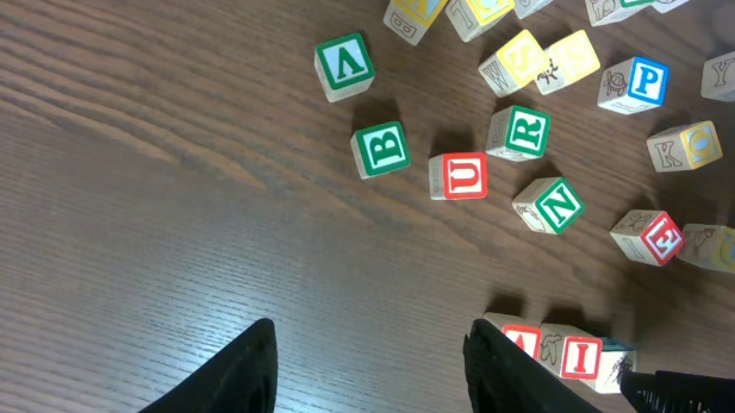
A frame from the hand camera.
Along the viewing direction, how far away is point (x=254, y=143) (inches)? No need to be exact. approx. 10 inches
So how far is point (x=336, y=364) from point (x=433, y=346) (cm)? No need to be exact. approx. 7 centimetres
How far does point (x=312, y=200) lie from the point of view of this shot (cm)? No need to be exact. approx. 27 centimetres
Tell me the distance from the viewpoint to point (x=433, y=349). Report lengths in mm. approx. 284 millimetres
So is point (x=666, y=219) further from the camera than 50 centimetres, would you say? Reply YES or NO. NO
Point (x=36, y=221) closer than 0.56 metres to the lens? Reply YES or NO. YES
